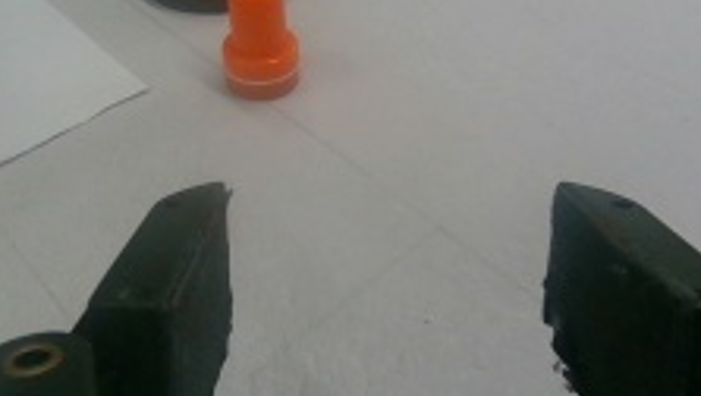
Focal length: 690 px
Query: Is the point at (73, 58) at less than 0.3 m from the camera? Yes or no?
Result: Yes.
Query: In this picture, how far from the camera is the point at (262, 378), in m? Leave out the unit.
Result: 0.161
Query: how far away is the point at (498, 89) from the camera in this shot
(in m) Leave out the unit.
Result: 0.238
Query: Distance of the point at (256, 268) from the lens, in m? Leave out the unit.
Result: 0.184
Query: camera to the point at (356, 275) distance pls
(in m) Leave out the unit.
Result: 0.183
Query: Give me the range from the camera to the point at (608, 83). (in m) Leave out the unit.
Result: 0.241
Query: What distance separates the point at (457, 7) from the camera, in m? Leave out the unit.
Result: 0.274
